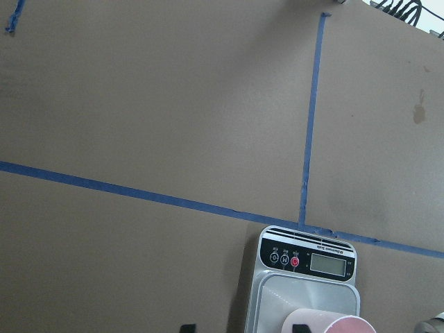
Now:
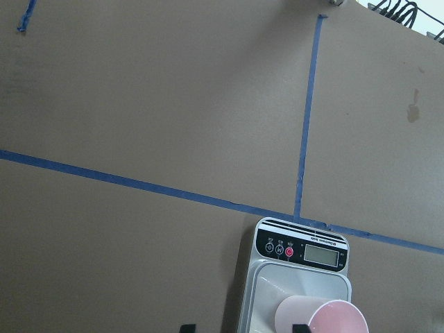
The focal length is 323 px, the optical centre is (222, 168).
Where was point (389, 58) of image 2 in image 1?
[394, 57]
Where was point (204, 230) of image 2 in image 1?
[205, 240]
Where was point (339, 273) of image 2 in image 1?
[347, 283]
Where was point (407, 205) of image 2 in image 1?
[414, 209]
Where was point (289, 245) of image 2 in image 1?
[295, 255]
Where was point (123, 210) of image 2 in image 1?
[120, 221]
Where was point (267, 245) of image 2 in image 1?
[272, 255]
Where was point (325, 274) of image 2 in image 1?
[332, 284]
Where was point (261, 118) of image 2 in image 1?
[264, 121]
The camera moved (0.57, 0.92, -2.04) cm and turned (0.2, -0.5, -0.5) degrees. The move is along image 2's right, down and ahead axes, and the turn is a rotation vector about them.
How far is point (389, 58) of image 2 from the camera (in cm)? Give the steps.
Match in image 1: (394, 57)
Lens distortion: small
Without the rotation = (394, 57) rotated by (-0.2, 0.5, 0.5) degrees = (398, 59)
Shift in x = 398 − 389 = 9 px, too small to triangulate
Depth ≈ 57.5 cm
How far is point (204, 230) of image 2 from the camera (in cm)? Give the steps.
Match in image 1: (205, 240)
Lens distortion: small
Without the rotation = (205, 240) rotated by (-0.2, 0.5, 0.5) degrees = (207, 241)
Shift in y = 241 − 230 = 11 px
Pixels from centre = 241 − 168 = 73 px
Depth = (focal length × move down − pixels from centre × move ahead) / shift = (323 × 0.92 − 73 × (-2.04)) / 11 = (297.16 − (-148.92)) / 11 = 446.08 / 11 = 40.6 cm
